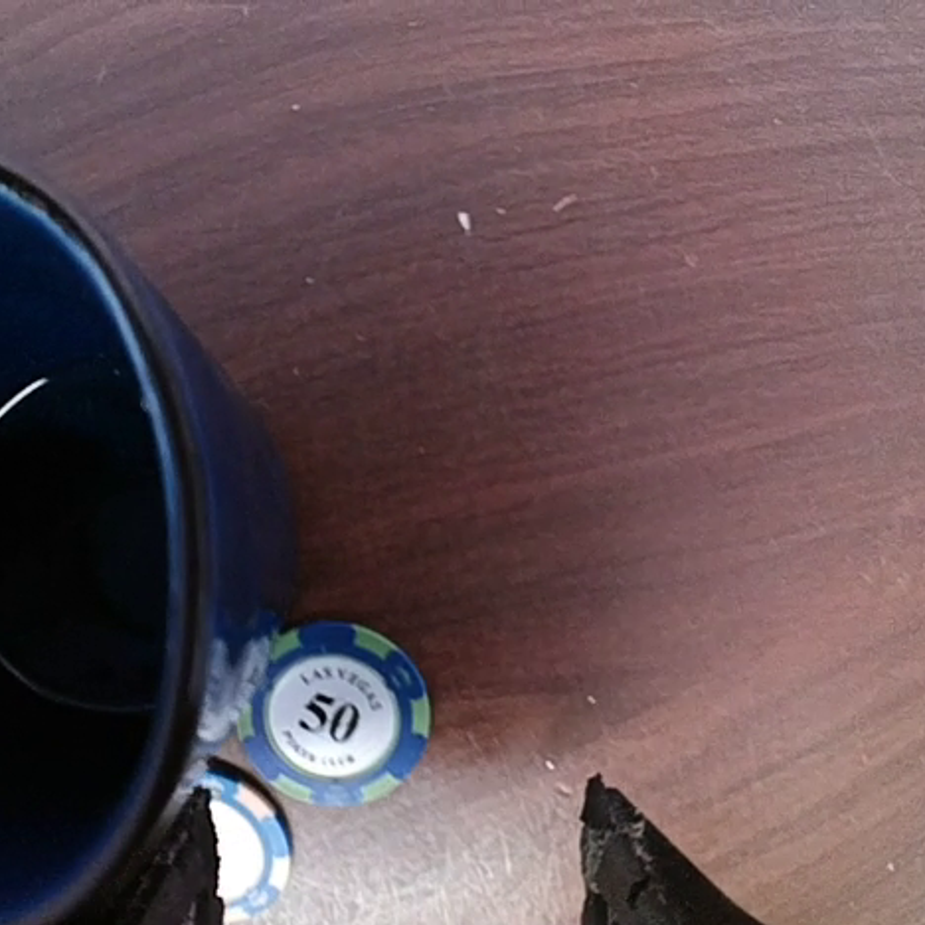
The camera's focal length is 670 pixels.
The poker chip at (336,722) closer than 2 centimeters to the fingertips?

No

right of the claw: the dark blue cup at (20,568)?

No

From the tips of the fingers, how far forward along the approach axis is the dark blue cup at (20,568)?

43 millimeters

